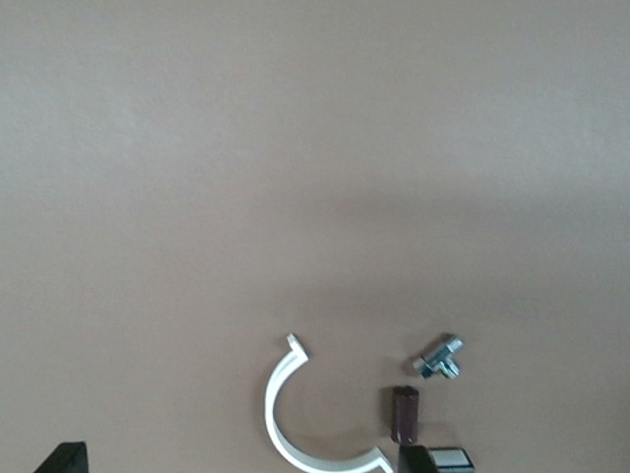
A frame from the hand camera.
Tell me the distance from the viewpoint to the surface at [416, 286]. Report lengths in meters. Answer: 0.590 meters.
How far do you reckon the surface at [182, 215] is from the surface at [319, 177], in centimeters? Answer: 15.0 centimeters.
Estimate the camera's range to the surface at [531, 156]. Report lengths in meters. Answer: 0.584 meters.
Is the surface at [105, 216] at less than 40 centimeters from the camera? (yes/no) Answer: No.
